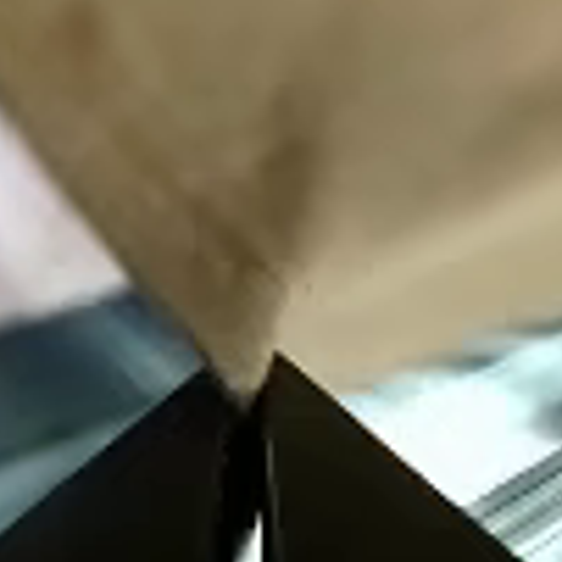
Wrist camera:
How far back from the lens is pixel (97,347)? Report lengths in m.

In camera coordinates, pixel (97,347) has a depth of 0.339 m.

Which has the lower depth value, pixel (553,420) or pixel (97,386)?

Between pixel (97,386) and pixel (553,420), the nearer to the camera turns out to be pixel (97,386).

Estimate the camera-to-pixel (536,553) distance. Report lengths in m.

In camera coordinates, pixel (536,553) has a depth of 0.584 m.

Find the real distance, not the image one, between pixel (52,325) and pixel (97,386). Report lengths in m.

Pixel (52,325) and pixel (97,386) are 0.031 m apart.

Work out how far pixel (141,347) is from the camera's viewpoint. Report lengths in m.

The range from the camera to pixel (141,347) is 0.353 m.

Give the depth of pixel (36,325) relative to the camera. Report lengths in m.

From the viewpoint of this photo, pixel (36,325) is 0.318 m away.

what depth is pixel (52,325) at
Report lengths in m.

In this image, the depth of pixel (52,325) is roughly 0.322 m.

